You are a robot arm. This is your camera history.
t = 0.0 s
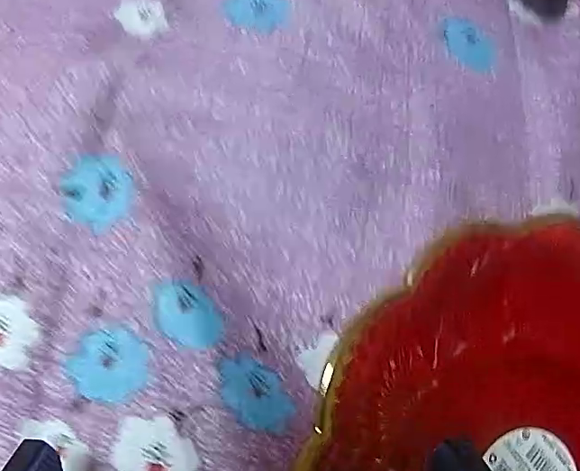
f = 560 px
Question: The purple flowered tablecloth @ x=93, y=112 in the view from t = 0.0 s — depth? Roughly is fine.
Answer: Roughly 16cm.

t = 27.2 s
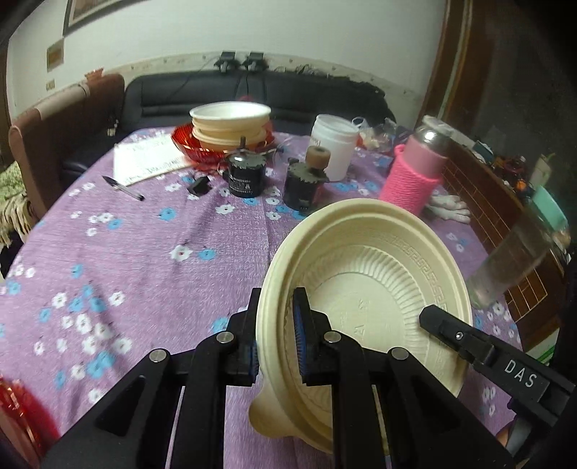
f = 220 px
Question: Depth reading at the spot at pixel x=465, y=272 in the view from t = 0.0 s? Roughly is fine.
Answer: Looks like 14cm.

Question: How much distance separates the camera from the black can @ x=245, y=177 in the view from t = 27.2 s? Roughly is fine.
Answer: Close to 31cm.

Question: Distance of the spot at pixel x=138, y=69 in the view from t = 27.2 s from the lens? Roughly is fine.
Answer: I'd estimate 105cm.

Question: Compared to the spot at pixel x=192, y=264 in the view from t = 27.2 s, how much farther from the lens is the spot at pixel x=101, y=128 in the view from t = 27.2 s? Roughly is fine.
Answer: My estimate is 78cm.

